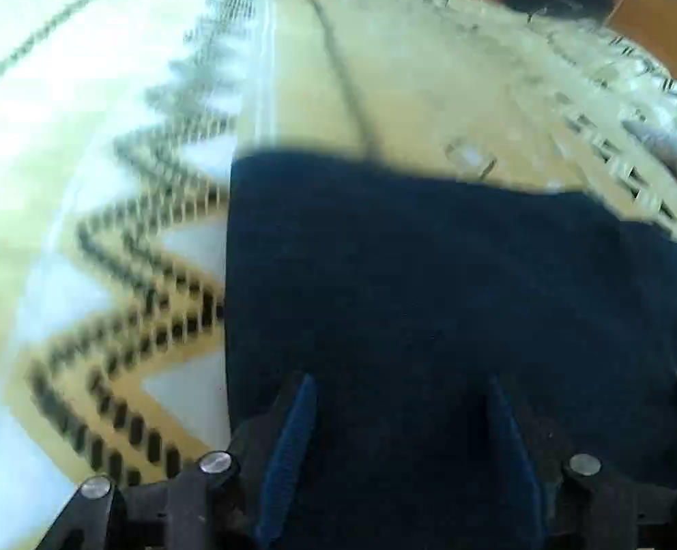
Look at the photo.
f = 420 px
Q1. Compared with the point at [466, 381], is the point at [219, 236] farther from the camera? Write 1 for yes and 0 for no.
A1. 1

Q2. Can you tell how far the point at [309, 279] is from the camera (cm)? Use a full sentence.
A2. From the lens, the point at [309, 279] is about 17.3 cm away.

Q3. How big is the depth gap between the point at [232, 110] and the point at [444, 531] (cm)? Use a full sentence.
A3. Taking the point at [444, 531] as the reference, the point at [232, 110] is farther away by 18.5 cm.

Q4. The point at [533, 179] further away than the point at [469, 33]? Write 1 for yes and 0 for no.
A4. 0

